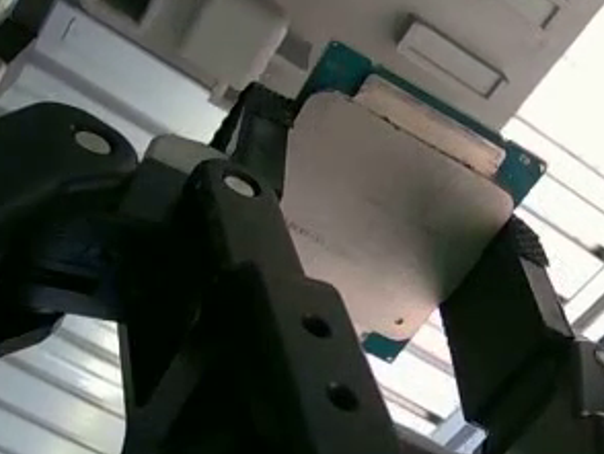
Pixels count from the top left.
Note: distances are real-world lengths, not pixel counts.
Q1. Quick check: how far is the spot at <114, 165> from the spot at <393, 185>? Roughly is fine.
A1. 57mm

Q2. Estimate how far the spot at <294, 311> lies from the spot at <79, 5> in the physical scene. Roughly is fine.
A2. 361mm

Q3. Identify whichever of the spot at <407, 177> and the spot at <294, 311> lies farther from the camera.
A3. the spot at <407, 177>

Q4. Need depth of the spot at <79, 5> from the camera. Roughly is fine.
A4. 410mm

